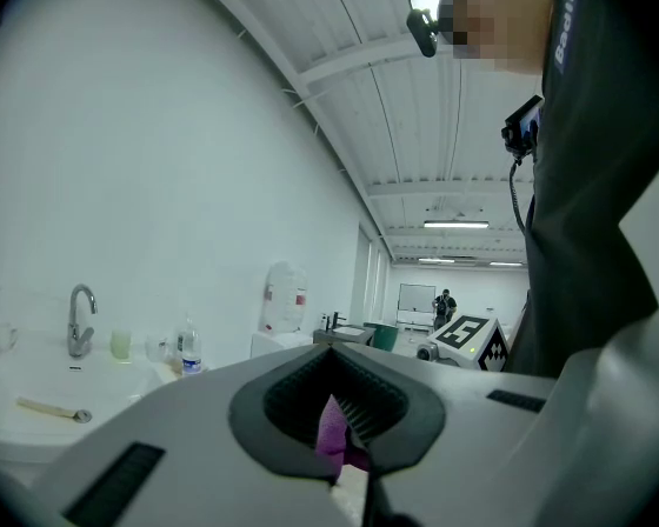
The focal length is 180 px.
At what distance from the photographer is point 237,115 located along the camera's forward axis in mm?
877

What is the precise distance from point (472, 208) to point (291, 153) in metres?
3.498

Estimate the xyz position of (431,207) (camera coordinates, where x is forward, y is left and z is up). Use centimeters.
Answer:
(320.7, -205.7, 112.3)

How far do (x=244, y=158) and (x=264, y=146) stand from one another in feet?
0.786

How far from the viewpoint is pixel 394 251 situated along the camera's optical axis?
5.046m

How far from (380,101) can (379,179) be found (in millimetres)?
1386

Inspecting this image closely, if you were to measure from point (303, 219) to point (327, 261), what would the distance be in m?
0.660

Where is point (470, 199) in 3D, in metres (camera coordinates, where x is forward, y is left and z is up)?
(2.620, -2.555, 1.154)

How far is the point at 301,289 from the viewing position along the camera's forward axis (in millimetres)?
1188

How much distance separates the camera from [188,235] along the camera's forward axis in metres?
0.742

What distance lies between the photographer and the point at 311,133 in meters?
1.676

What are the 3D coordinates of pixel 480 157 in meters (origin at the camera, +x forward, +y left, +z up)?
(1.713, -2.016, 1.407)

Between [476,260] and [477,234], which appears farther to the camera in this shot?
[476,260]

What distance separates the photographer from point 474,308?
4.405 meters

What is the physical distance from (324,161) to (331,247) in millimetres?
1066

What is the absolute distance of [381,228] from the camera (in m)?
4.184

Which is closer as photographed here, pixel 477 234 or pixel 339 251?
pixel 339 251

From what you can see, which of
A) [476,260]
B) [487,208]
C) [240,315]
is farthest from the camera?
[476,260]

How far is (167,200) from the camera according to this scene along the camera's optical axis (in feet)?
2.056

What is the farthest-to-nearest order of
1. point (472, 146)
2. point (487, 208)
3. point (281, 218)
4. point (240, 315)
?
point (487, 208)
point (472, 146)
point (281, 218)
point (240, 315)

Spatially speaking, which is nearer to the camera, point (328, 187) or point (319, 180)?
point (319, 180)

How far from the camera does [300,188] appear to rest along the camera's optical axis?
157.9 centimetres

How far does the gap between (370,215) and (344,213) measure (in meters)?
1.524
